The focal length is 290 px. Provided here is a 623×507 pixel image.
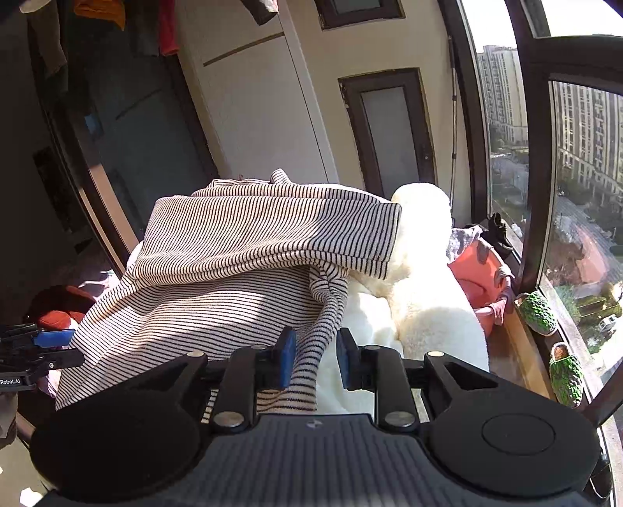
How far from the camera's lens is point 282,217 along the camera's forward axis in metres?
0.29

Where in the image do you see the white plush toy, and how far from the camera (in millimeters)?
[424, 296], 243 millimeters

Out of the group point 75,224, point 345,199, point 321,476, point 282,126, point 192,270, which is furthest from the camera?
point 75,224

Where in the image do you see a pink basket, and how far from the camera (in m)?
[479, 284], 1.291 m

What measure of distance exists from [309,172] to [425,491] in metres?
1.70

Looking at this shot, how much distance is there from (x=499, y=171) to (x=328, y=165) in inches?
38.83

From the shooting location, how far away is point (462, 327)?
21.3cm

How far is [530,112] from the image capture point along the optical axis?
673 millimetres

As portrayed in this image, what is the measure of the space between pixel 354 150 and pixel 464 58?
0.85 meters

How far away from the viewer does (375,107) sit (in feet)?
4.61

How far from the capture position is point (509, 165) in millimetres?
1171

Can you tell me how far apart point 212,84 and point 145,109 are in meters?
0.42

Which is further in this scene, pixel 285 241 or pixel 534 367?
pixel 534 367

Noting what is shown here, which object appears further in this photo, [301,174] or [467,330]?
[301,174]

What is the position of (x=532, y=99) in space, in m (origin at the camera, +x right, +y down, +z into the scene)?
(0.728, -0.553, 0.637)

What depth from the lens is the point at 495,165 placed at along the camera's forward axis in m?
1.32

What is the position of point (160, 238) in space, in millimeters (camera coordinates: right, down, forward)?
(-185, -33, 314)

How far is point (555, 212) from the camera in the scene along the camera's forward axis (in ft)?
2.62

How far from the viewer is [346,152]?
1.58 m
